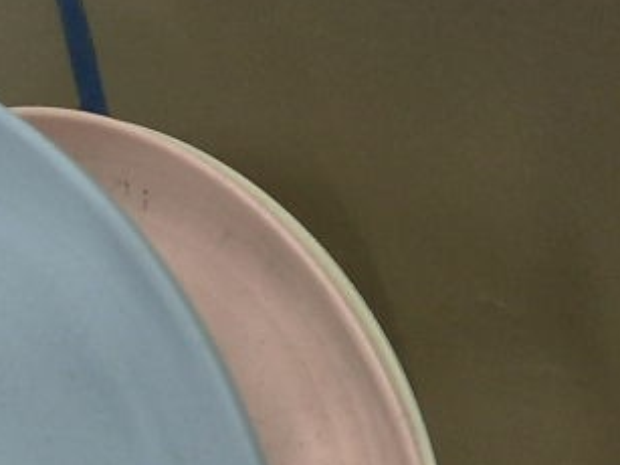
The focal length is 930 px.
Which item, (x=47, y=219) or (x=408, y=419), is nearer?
(x=47, y=219)

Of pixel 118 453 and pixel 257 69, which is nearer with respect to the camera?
pixel 118 453

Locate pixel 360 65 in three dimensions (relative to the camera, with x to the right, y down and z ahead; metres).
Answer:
(0.014, -0.045, 0.254)

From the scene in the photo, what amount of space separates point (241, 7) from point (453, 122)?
0.071m

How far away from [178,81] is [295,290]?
8.3 cm

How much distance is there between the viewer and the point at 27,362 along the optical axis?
190mm

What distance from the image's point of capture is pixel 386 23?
0.251m

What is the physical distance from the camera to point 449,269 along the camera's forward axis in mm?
250

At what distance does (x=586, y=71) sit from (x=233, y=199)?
91mm

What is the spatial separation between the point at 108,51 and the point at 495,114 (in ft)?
0.399

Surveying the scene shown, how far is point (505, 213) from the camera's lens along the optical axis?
24.3 cm

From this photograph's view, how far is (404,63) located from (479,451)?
0.103 meters

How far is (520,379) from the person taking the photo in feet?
0.805

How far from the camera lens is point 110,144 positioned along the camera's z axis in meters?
0.242

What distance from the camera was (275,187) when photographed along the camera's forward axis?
267mm

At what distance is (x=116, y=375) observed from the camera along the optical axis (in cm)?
18.7

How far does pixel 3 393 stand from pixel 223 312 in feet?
0.243

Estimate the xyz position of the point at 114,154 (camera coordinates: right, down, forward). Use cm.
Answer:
(-5.2, -2.1, 24.5)

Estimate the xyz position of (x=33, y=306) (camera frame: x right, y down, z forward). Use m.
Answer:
(-0.057, 0.015, 0.189)

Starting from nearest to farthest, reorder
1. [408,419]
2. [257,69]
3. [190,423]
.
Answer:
[190,423] → [408,419] → [257,69]

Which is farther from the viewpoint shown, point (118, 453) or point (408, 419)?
point (408, 419)

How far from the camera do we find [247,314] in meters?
0.247

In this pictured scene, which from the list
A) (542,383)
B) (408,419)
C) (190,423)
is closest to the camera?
(190,423)
